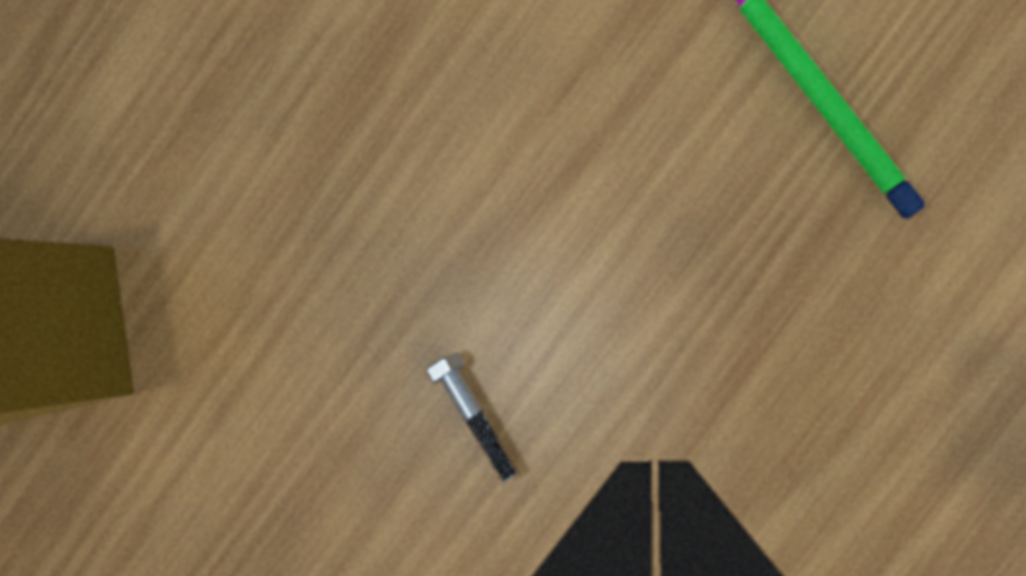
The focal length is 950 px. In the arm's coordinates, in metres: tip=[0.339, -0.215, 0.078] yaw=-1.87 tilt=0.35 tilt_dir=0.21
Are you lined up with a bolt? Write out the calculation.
Bolt: pixel (472, 411)
Going straight down, the gripper lands at: (741, 384)
Gap right in the picture ≈ -0.071 m
Gap up in the picture ≈ -0.007 m
Picture right, in the arm's axes = (cos(yaw), sin(yaw)) = (cos(-1.87), sin(-1.87)) = (-0.295, -0.956)
Picture up, in the arm's axes = (-sin(yaw), cos(yaw)) = (0.956, -0.295)
Move = gap right · picture right + gap up · picture up = -0.071 · (-0.295, -0.956) + (-0.007) · (0.956, -0.295) = (0.014, 0.070) m
New position = tip + move = (0.339, -0.215) + (0.014, 0.070) = (0.353, -0.145) m
Distance to move = √(0.014² + 0.070²) = 0.071 m
Lined up (within 0.02 m)? 0.071 ≥ 0.02, so no
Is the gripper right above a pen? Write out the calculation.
Pen: pixel (824, 98)
Going straight down, the gripper lands at: (741, 384)
Gap right in the picture ≈ 0.024 m
Gap up in the picture ≈ 0.073 m
Picture right, in the arm's axes = (cos(yaw), sin(yaw)) = (cos(-1.87), sin(-1.87)) = (-0.295, -0.956)
Picture up, in the arm's axes = (-sin(yaw), cos(yaw)) = (0.956, -0.295)
Move = gap right · picture right + gap up · picture up = 0.024 · (-0.295, -0.956) + 0.073 · (0.956, -0.295) = (0.063, -0.044) m
New position = tip + move = (0.339, -0.215) + (0.063, -0.044) = (0.402, -0.259) m
Distance to move = √(0.063² + (-0.044)²) = 0.077 m
Lined up (within 0.02 m)? 0.077 ≥ 0.02, so no
